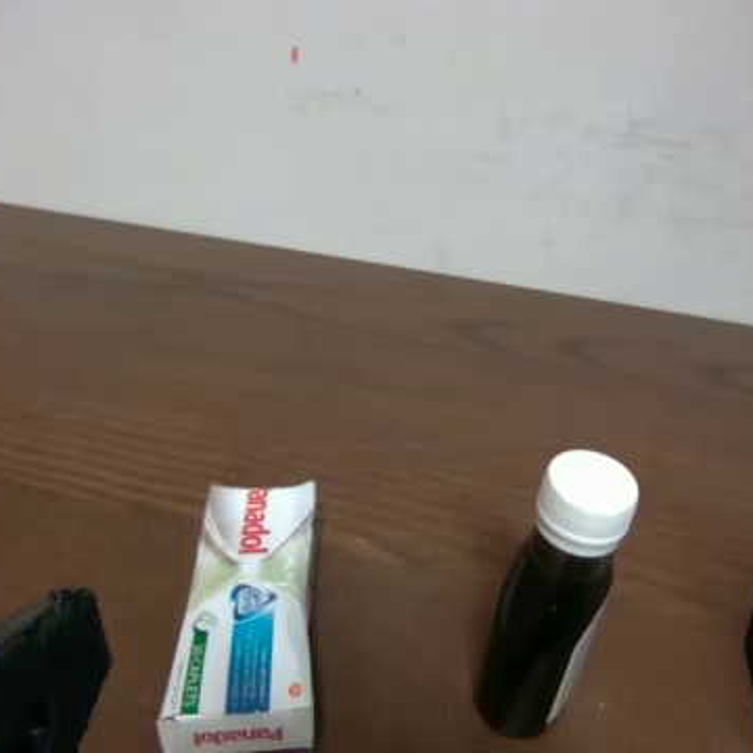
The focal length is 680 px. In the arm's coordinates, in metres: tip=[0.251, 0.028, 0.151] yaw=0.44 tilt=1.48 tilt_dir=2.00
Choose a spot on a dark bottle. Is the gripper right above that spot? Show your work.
Dark bottle: pixel (557, 586)
Spot straight below the gripper: below the image
Gap right in the image ~ 0.060 m
Gap up in the image ~ 0.090 m
Image right, in the arm's axes = (cos(yaw), sin(yaw)) = (cos(0.44), sin(0.44)) = (0.905, 0.426)
Image up, in the arm's axes = (-sin(yaw), cos(yaw)) = (-0.426, 0.905)
Move = gap right * image right + gap up * image up = 0.060 * (0.905, 0.426) + 0.090 * (-0.426, 0.905) = (0.016, 0.107) m
Goal = tip + move = (0.251, 0.028) + (0.016, 0.107) = (0.267, 0.135) m
Length of the move = sqrt(0.016**2 + 0.107**2) = 0.108 m
Lined up (within 0.02 m)? 0.108 >= 0.02, so no
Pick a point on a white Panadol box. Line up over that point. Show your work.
White Panadol box: pixel (235, 710)
Spot straight below the gripper: below the image
Gap right in the image ~ -0.040 m
Gap up in the image ~ 0.071 m
Image right, in the arm's axes = (cos(yaw), sin(yaw)) = (cos(0.44), sin(0.44)) = (0.905, 0.426)
Image up, in the arm's axes = (-sin(yaw), cos(yaw)) = (-0.426, 0.905)
Move = gap right * image right + gap up * image up = -0.040 * (0.905, 0.426) + 0.071 * (-0.426, 0.905) = (-0.066, 0.047) m
Goal = tip + move = (0.251, 0.028) + (-0.066, 0.047) = (0.185, 0.075) m
Length of the move = sqrt((-0.066)**2 + 0.047**2) = 0.081 m
Lined up before moving (within 0.02 m)? 0.081 >= 0.02, so no
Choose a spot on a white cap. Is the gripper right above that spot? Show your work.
White cap: pixel (588, 488)
Spot straight below the gripper: below the image
Gap right in the image ~ 0.064 m
Gap up in the image ~ 0.100 m
Image right, in the arm's axes = (cos(yaw), sin(yaw)) = (cos(0.44), sin(0.44)) = (0.905, 0.426)
Image up, in the arm's axes = (-sin(yaw), cos(yaw)) = (-0.426, 0.905)
Move = gap right * image right + gap up * image up = 0.064 * (0.905, 0.426) + 0.100 * (-0.426, 0.905) = (0.015, 0.118) m
Goal = tip + move = (0.251, 0.028) + (0.015, 0.118) = (0.266, 0.146) m
Length of the move = sqrt(0.015**2 + 0.118**2) = 0.119 m
Lined up (within 0.02 m)? 0.119 >= 0.02, so no
